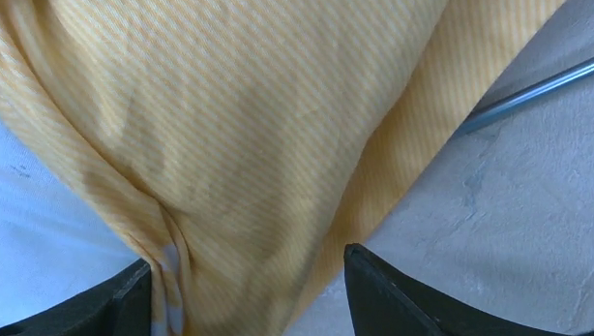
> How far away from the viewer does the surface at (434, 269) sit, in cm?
18.8 cm or so.
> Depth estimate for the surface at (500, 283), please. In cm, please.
Depth: 17.9 cm.
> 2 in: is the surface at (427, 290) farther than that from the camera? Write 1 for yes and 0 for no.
1
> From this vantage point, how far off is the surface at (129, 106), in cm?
About 11.3 cm.
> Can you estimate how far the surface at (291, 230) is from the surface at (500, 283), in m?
It's about 0.102 m.
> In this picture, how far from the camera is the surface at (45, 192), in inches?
Roughly 5.8 in.
